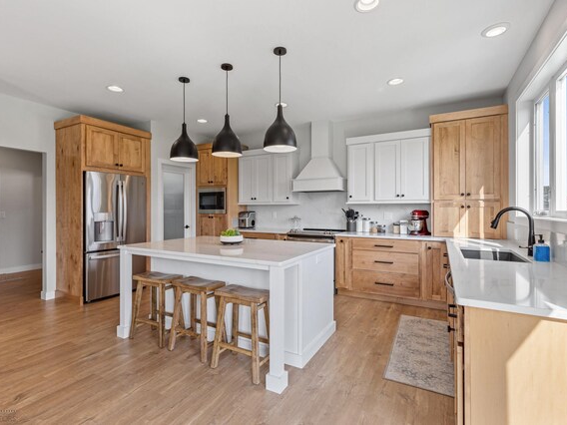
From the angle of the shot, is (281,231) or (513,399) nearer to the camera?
(513,399)

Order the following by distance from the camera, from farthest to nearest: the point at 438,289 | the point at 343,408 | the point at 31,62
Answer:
the point at 438,289
the point at 31,62
the point at 343,408

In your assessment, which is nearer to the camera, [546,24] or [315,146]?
[546,24]

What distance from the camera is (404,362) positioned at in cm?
245

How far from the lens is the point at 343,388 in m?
2.11

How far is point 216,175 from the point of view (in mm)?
5464

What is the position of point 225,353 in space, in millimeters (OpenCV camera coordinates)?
(-502, 1209, 2601)

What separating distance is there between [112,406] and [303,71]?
3176mm

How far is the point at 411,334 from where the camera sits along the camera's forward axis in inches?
118

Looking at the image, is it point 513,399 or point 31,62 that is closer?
point 513,399

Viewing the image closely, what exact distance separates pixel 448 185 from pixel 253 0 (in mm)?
3091

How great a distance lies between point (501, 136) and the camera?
354 cm

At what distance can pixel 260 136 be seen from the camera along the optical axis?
18.5 feet

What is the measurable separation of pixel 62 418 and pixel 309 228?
3930 millimetres

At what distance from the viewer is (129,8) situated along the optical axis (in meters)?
2.10

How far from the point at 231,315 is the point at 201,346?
1.18 ft

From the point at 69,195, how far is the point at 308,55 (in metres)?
3.56

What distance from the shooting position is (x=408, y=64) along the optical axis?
2.96m

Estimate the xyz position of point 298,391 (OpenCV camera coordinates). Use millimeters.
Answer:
(103, 1217, 2075)

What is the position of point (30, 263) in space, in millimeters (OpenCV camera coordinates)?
(-5023, 1020, 5948)

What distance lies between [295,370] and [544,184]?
273cm

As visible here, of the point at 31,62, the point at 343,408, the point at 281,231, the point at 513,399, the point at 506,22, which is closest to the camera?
the point at 513,399

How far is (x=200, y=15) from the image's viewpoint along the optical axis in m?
2.19
